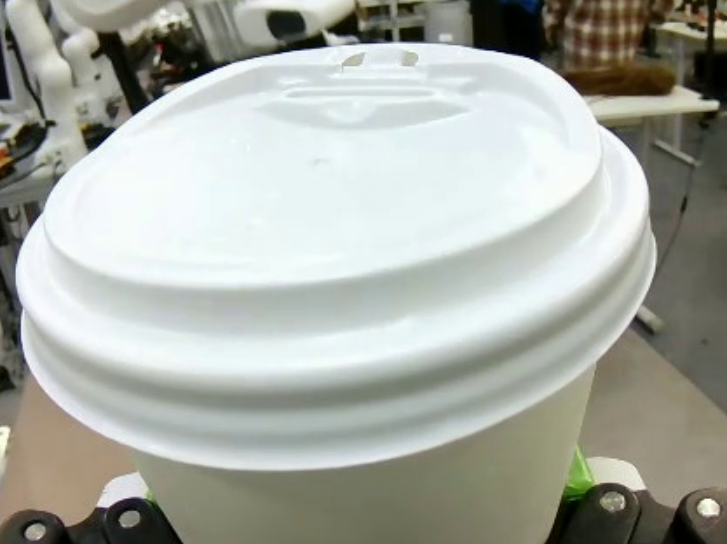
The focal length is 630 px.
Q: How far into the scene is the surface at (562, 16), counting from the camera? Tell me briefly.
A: I'd say 2.35 m.
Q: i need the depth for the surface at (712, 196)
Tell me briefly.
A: Depth: 3.21 m.
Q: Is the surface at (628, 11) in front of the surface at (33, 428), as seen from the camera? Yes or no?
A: No.
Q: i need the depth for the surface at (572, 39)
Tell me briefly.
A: 2.32 m.
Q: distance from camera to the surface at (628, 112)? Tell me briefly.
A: Estimated at 1.73 m.
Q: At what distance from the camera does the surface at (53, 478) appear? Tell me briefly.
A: About 0.62 m from the camera.
